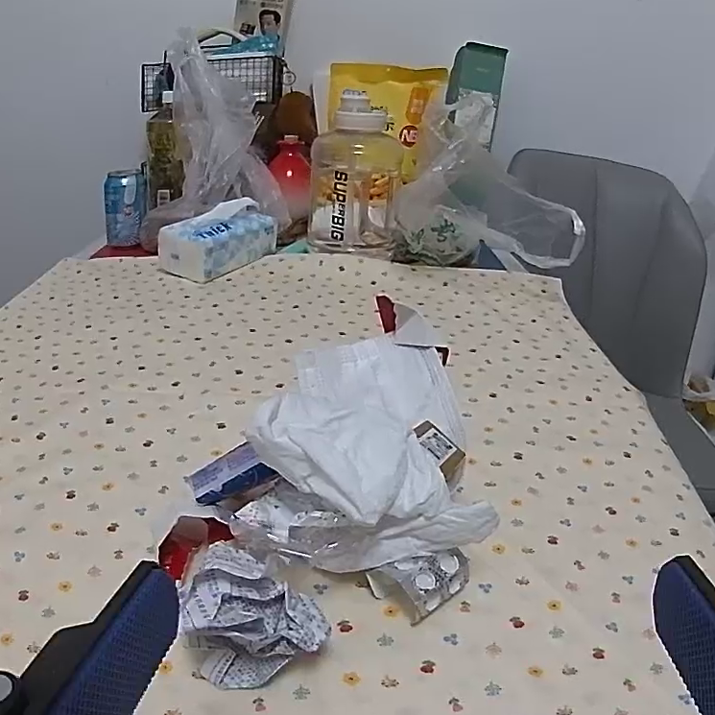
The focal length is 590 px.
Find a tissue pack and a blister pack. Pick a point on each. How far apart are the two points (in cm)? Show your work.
Tissue pack: at (217, 250), depth ≈ 66.9 cm
Blister pack: at (428, 582), depth ≈ 28.6 cm
Difference in the image plane ≈ 36.2 cm
Depth difference = 66.9 − 28.6 = 38.3 cm
Straight-line distance = √(difference in the image plane² + depth difference²) = √(36.2² + 38.3²) = 52.7 cm
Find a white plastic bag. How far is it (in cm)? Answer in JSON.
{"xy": [366, 428], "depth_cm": 29.4}
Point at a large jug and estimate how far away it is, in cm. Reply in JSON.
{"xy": [356, 188], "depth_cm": 70.7}
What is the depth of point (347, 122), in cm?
68.9
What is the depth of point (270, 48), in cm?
91.2
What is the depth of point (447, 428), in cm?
36.0
